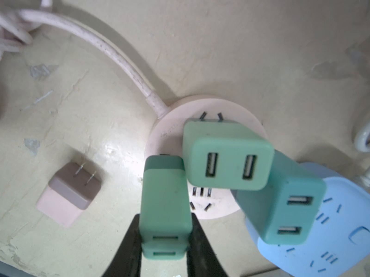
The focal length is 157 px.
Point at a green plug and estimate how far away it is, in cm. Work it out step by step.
Location: (164, 199)
Edges: (140, 207), (189, 207)
Span in the image = 189 - 140 = 49 px
Real span ~ 2.4 cm
Depth = focal length * real span / span in the image = 157 * 2.4 / 49 = 7.7 cm
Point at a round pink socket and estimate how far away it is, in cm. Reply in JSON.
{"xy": [168, 125], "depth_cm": 11.6}
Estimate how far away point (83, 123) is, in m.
0.15
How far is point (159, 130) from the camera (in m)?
0.12
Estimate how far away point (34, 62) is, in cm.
13.6
